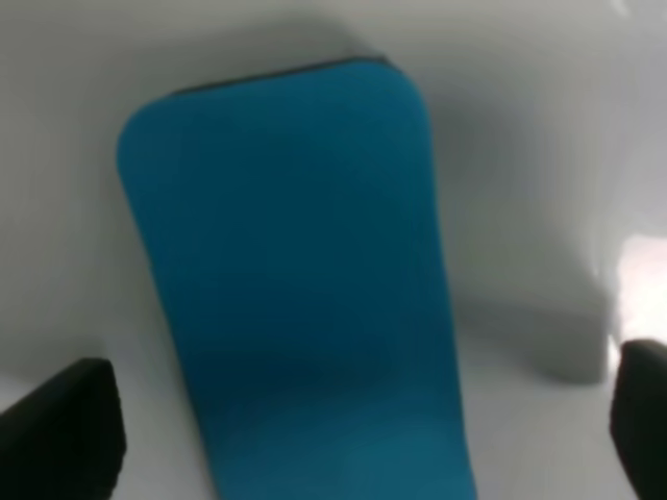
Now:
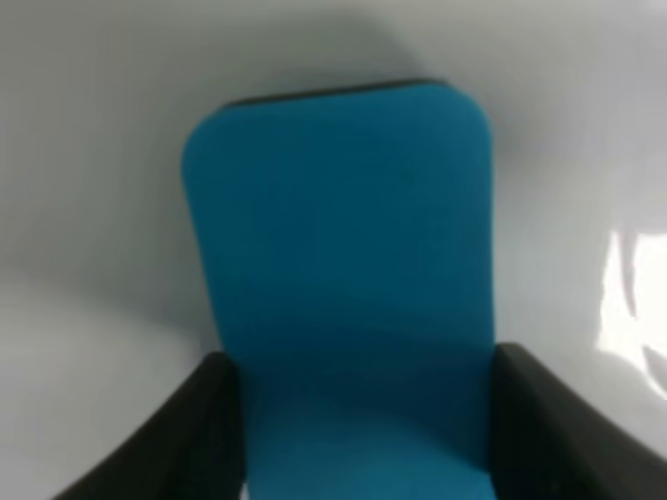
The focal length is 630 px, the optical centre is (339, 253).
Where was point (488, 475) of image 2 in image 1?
moved
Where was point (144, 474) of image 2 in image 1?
on the gripper
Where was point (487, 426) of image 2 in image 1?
moved
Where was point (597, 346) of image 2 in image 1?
[601, 365]
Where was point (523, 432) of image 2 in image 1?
on the gripper
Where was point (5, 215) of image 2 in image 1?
out of view
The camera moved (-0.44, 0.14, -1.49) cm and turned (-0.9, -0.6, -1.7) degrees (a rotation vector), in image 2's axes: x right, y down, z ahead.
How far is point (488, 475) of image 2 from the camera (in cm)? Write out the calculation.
Same point in image 1: it moved, so can't triangulate
Depth ~ 12.0 cm
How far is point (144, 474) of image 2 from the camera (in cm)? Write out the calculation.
Same point in image 1: it moves with the camera, so can't triangulate
Depth ~ 8.1 cm
